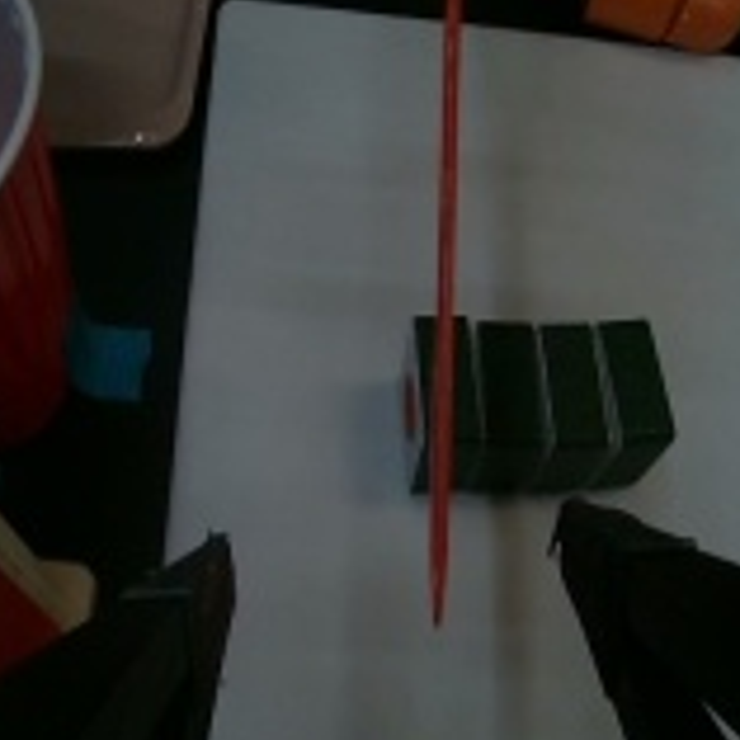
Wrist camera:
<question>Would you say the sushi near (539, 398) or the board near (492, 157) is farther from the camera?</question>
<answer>the board</answer>
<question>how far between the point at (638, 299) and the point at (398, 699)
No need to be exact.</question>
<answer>~18 centimetres</answer>
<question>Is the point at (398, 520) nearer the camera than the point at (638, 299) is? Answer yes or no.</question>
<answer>yes</answer>
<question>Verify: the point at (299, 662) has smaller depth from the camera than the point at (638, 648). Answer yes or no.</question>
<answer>no</answer>
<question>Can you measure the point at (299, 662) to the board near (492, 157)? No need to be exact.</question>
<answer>~20 centimetres</answer>
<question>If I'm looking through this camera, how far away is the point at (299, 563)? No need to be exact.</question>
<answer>~27 centimetres</answer>
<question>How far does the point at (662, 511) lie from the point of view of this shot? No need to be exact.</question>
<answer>~29 centimetres</answer>
